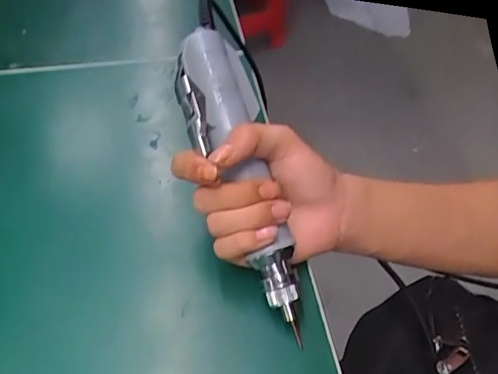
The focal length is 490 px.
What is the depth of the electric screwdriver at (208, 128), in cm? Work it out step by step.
Edges: (206, 28), (299, 346)
True size across the line of sight ≈ 22.6 cm
Apparent size = √((299 - 206)² + (346 - 28)²) = 331 px
Distance from the camera = focal length × true size / apparent size = 490 × 22.6 / 331 = 33.5 cm
